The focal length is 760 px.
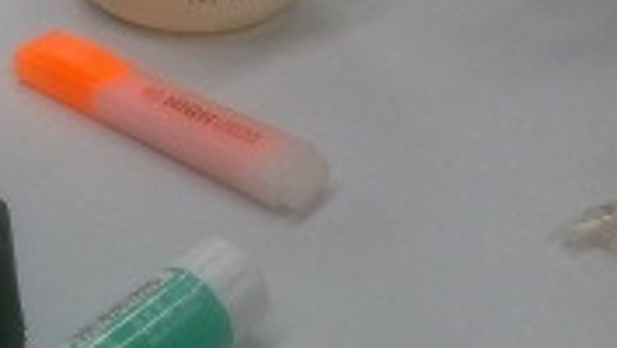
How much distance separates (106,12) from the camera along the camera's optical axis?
31.6cm

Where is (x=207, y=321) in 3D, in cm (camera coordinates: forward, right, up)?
(17.1, -2.3, -3.4)

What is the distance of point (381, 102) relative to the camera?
0.947 ft

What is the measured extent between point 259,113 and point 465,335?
0.369 ft

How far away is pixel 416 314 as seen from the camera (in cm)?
20.7

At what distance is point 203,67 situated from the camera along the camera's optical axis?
0.292 metres

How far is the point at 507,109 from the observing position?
0.968 ft

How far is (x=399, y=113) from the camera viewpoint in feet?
0.933

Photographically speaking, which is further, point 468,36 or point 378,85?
point 468,36

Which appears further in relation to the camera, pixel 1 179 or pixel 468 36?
pixel 468 36

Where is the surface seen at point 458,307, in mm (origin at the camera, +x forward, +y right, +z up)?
(212, 41, -37)

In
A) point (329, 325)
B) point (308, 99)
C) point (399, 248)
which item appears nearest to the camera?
point (329, 325)

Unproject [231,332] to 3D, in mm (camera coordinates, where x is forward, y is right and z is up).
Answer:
(177, -18, -37)

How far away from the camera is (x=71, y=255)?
20.9cm

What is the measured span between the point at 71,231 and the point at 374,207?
0.305ft

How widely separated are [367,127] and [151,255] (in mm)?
98

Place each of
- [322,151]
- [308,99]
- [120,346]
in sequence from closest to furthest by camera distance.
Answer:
1. [120,346]
2. [322,151]
3. [308,99]

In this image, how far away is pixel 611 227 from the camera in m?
0.240

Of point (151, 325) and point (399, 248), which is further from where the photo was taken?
point (399, 248)

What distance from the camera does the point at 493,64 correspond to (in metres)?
0.321

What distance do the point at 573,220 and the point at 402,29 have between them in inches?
4.96

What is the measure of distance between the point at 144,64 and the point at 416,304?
0.144 m

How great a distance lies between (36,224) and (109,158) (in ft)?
0.119
